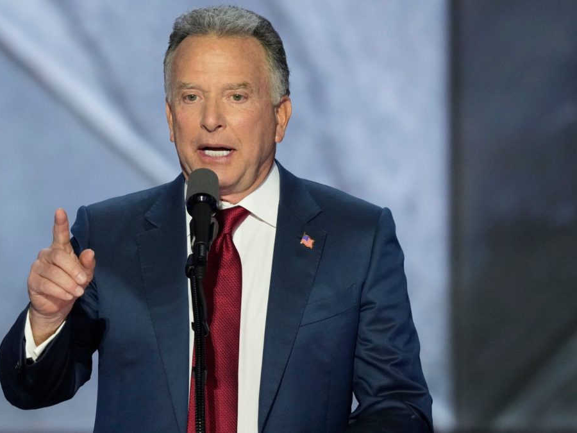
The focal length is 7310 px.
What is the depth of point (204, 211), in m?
9.237
